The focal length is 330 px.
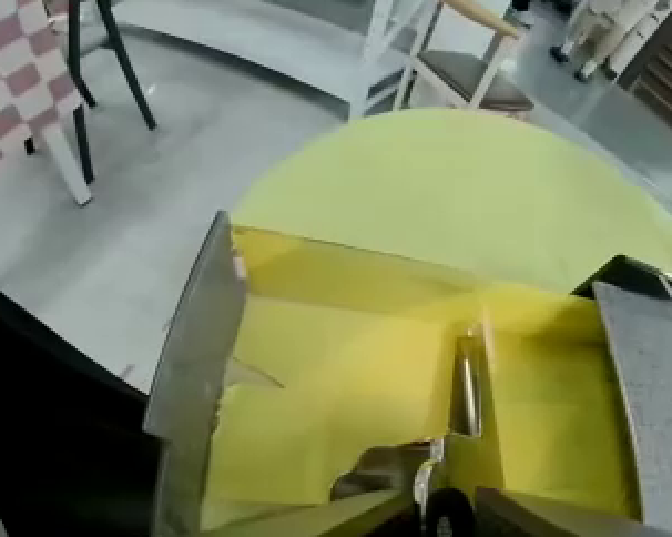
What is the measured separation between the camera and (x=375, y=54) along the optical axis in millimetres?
1240

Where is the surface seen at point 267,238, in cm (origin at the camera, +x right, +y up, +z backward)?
(-2.9, 1.3, -14.8)

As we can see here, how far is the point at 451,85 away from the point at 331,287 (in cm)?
119.8

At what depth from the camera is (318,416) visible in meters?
0.148

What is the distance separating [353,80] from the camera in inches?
58.94

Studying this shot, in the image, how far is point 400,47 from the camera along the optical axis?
184.4 centimetres

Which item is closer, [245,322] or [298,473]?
[298,473]

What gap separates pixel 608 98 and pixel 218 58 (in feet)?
9.473

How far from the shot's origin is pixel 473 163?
0.294m

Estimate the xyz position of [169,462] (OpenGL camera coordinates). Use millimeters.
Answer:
(-59, -60, -102)

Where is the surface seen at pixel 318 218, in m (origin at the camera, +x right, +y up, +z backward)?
(-0.012, 0.033, -0.230)

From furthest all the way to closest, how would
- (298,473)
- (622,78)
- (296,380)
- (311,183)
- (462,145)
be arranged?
(622,78) → (462,145) → (311,183) → (296,380) → (298,473)

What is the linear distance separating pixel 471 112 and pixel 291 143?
1189mm

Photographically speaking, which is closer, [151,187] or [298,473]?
[298,473]

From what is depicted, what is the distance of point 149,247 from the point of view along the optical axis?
44.85 inches

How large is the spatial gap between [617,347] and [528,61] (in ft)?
9.706

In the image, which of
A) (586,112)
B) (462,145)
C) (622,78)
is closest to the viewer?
(462,145)

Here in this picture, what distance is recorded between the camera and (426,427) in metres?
0.145

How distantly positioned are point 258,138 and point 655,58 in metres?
3.830

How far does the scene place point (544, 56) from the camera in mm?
2324

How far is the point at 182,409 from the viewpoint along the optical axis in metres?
0.115

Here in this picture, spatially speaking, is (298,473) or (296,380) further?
(296,380)

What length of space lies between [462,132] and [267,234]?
26.4 cm
